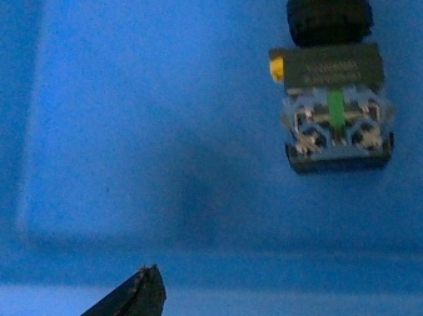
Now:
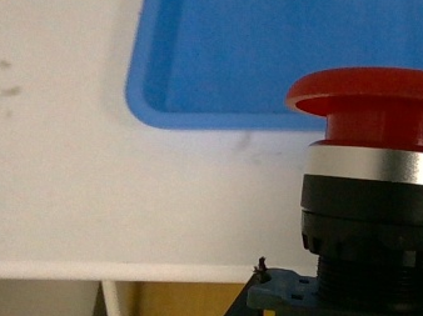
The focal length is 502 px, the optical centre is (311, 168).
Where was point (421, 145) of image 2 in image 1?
moved
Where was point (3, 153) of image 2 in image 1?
out of view
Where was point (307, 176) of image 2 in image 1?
moved
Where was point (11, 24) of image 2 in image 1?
out of view
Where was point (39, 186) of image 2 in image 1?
out of view
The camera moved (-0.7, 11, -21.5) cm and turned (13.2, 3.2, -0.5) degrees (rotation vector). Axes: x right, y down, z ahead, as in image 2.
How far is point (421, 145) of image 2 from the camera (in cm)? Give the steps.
Same point in image 1: it moved, so can't triangulate
Depth by eye ≈ 8.0 cm
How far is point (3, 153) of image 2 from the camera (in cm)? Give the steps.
Same point in image 1: out of view, so can't triangulate
Depth by eye ≈ 38.7 cm
